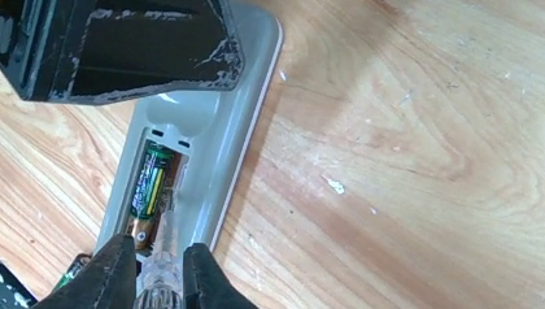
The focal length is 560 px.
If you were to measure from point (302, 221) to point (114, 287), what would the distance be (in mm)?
122

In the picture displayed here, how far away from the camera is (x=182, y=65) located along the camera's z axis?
0.560 ft

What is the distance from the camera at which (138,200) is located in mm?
221

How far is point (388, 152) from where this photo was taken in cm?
20.5

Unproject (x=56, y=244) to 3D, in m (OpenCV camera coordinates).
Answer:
(-0.107, 0.045, 0.262)

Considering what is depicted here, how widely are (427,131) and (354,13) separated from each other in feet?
0.161

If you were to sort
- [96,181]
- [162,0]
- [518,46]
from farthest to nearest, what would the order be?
1. [96,181]
2. [518,46]
3. [162,0]

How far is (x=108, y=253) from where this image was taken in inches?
4.85

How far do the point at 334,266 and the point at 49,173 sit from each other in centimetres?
14.6

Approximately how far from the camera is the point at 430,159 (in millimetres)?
200

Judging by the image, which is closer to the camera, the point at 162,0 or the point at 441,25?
the point at 162,0

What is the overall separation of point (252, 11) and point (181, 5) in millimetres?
61

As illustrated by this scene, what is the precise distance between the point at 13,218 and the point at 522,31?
0.780ft

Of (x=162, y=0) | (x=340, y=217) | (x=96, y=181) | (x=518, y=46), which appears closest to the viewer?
(x=162, y=0)

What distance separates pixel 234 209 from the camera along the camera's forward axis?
22.6cm

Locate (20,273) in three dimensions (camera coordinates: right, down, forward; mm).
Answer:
(-132, 62, 271)

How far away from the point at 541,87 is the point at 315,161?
0.075m

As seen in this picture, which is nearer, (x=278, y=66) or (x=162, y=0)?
(x=162, y=0)

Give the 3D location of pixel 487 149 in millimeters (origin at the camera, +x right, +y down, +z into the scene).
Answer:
(68, -1, 193)

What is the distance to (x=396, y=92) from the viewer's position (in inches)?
8.01

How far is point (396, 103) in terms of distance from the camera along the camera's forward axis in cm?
20.4

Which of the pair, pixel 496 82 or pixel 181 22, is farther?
pixel 496 82

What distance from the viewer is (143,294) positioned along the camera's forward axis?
0.122m
